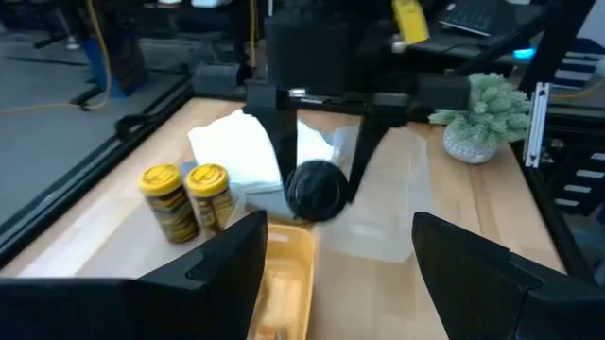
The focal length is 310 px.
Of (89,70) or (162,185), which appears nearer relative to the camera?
(162,185)

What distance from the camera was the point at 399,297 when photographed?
14.41 inches

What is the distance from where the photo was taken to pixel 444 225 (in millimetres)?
90

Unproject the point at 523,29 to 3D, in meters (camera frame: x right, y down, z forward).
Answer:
(0.374, -0.247, 0.520)

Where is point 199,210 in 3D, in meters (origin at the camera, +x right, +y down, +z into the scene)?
(-0.133, 0.046, 0.385)

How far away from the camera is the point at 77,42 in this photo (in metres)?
2.36

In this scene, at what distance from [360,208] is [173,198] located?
268 mm

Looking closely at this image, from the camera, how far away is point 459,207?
1.560 feet

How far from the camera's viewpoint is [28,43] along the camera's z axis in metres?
3.56

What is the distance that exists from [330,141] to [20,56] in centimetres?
434.3

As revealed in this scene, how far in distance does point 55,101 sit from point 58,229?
9.496 feet

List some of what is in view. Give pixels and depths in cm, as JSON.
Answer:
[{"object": "white cloth", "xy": [242, 150], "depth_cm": 56.7}]

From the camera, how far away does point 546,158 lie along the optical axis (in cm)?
64.1

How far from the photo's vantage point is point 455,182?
517 mm

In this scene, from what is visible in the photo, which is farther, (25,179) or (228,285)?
(25,179)

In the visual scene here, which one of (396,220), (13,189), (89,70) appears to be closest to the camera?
(396,220)

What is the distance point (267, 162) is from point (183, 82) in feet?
8.93

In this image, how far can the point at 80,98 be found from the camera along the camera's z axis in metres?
2.62
